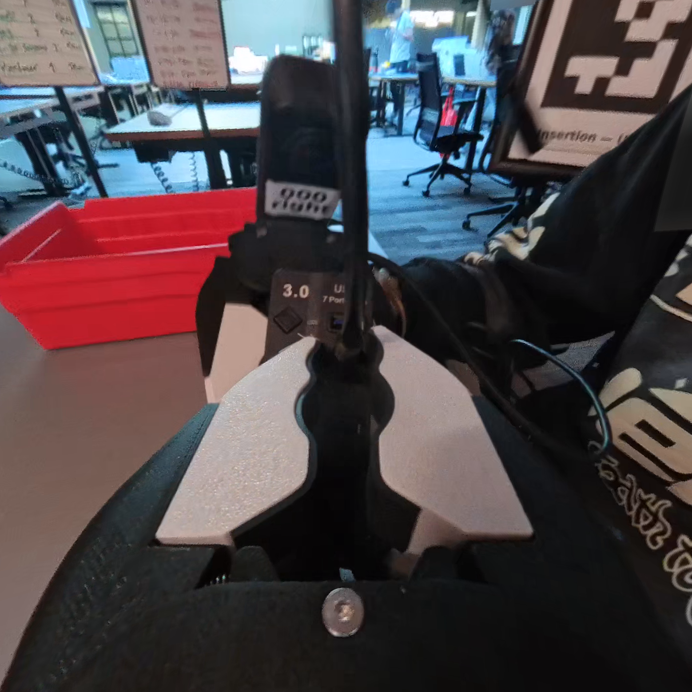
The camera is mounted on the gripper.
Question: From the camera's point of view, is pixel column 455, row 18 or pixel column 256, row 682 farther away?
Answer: Pixel column 455, row 18 is the more distant one.

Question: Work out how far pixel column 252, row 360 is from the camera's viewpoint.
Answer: 6.5 inches, roughly.

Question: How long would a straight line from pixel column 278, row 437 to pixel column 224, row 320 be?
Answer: Roughly 4.3 inches.

